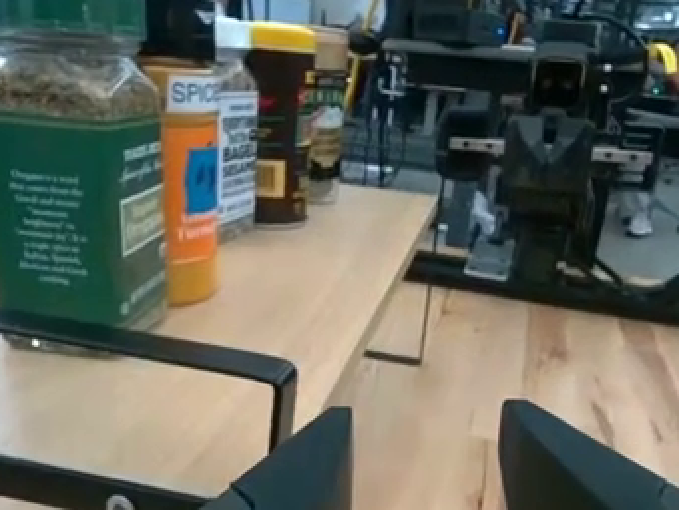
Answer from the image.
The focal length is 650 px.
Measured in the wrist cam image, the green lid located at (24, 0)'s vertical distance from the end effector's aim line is 78 millimetres up.
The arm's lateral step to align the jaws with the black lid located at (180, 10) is 75 millimetres left.
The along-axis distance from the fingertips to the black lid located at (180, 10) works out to 140 millimetres.
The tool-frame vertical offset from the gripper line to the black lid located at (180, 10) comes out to 81 millimetres up.
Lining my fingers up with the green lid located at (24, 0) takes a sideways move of 101 millimetres left.
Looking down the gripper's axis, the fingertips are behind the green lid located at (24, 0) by 88 millimetres.
